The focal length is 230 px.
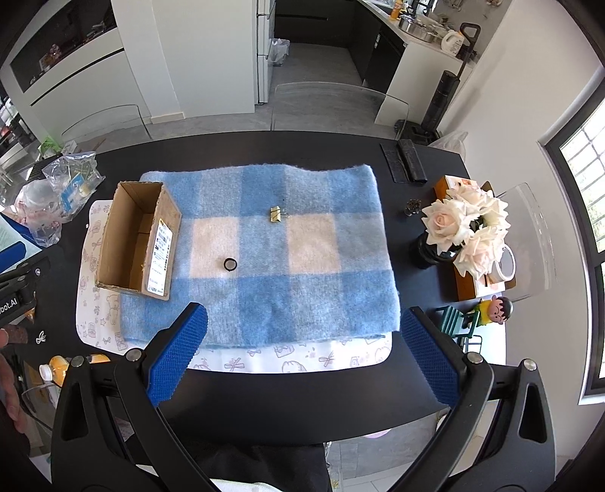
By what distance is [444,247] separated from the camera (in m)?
0.335

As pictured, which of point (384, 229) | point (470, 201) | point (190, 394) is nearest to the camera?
point (470, 201)

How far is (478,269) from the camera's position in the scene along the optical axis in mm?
301

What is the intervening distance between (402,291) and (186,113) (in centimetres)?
192.1

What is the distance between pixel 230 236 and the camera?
45.9 cm

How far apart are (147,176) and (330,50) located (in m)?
2.867

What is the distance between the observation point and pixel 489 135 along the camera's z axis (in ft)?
3.523

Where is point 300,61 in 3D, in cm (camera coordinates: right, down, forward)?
(-3.6, -193.1, 197.9)

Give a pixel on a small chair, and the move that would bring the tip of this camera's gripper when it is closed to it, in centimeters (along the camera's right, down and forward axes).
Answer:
(451, 321), offset (33.7, 14.8, 30.2)

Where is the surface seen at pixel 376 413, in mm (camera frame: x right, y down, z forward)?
(159, 373, 385)

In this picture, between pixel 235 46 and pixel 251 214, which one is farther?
pixel 235 46

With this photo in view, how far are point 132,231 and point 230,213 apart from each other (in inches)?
8.94

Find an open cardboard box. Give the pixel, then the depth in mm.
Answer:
[138,238], 426 mm

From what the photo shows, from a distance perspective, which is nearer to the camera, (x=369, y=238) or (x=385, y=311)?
(x=385, y=311)

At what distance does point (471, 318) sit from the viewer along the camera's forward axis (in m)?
0.461

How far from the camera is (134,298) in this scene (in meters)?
0.382

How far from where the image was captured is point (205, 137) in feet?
1.886

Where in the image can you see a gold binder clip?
[275, 214]

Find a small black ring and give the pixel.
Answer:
(230, 264)

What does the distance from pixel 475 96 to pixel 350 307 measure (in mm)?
1796

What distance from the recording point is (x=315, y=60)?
2.017m
